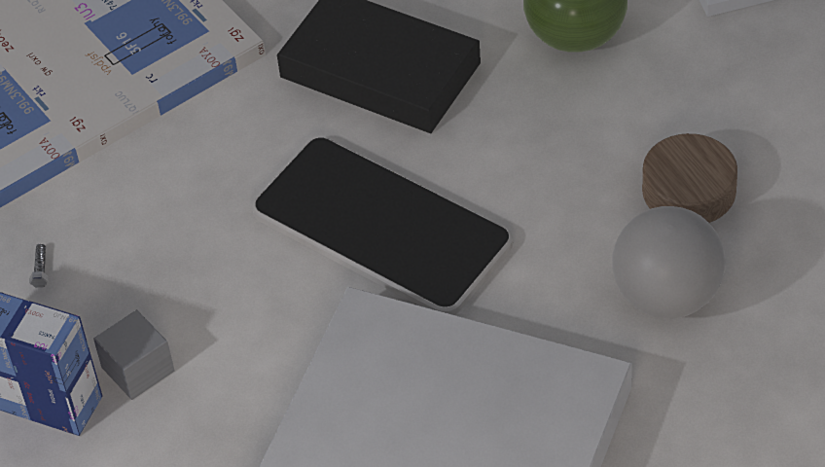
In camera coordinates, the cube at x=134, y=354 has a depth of 1.28 m.
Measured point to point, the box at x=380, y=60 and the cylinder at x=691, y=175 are 0.20 m apart.
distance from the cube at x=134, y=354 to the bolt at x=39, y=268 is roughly 0.10 m
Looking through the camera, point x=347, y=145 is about 1.40 m away.
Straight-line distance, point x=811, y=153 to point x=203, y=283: 0.36 m.
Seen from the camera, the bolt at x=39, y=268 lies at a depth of 1.35 m.
